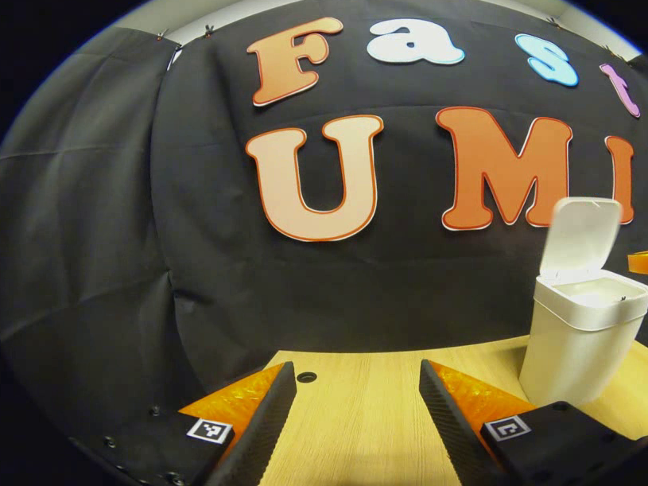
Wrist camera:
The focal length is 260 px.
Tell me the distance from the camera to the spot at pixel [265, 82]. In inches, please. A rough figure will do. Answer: Approx. 19 inches.
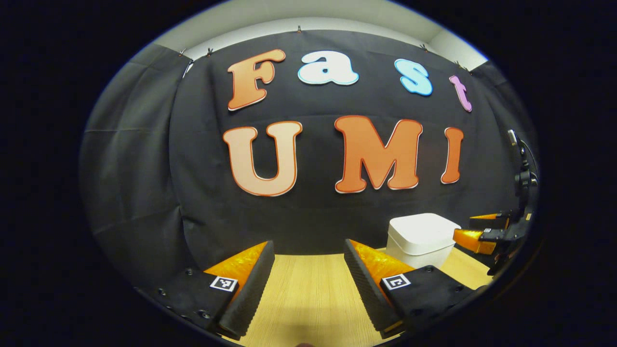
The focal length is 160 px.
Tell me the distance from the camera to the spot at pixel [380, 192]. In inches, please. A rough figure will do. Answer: Approx. 22 inches.
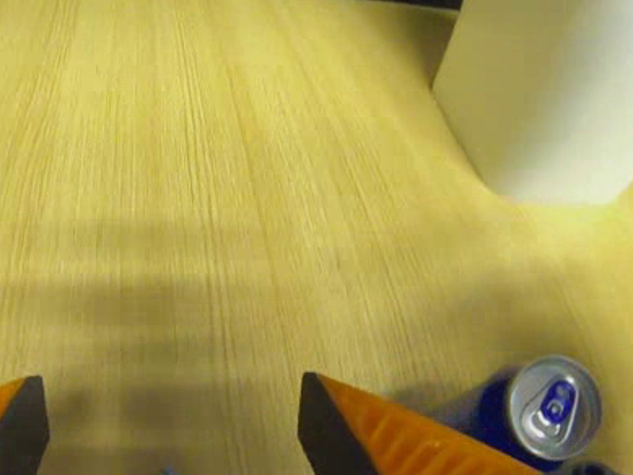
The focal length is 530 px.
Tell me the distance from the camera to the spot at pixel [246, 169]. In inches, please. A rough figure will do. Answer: Approx. 12 inches.
